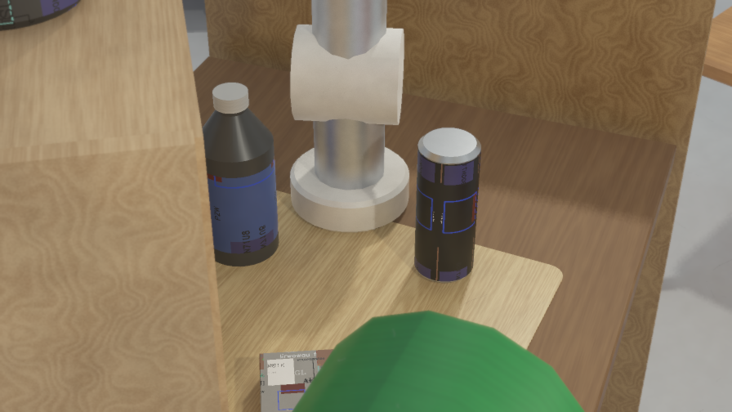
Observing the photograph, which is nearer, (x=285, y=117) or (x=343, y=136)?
(x=343, y=136)

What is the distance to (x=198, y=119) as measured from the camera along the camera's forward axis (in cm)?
46.3

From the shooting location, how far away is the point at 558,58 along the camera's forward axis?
4.140ft

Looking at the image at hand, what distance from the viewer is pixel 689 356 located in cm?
190.1

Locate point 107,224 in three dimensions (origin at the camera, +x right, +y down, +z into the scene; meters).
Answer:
(-0.100, 0.007, 0.462)

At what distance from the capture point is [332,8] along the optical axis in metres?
1.017

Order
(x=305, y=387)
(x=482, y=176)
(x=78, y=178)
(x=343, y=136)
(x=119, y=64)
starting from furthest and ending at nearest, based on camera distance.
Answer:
1. (x=482, y=176)
2. (x=343, y=136)
3. (x=305, y=387)
4. (x=119, y=64)
5. (x=78, y=178)

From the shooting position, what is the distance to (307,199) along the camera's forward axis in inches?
43.60

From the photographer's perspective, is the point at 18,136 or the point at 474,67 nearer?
the point at 18,136

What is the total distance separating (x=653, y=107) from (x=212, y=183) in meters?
0.498

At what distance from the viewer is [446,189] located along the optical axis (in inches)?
39.05

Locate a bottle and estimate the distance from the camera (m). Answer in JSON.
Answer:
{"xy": [240, 180], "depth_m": 1.020}

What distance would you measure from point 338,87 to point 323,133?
62mm

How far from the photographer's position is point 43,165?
17.37 inches

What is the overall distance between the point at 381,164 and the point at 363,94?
0.332ft

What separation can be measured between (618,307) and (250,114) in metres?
0.359

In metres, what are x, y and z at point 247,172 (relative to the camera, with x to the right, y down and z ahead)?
(-0.101, -0.028, 1.019)

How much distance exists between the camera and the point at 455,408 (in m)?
0.321

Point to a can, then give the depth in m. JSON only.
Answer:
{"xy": [446, 204], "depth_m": 1.001}
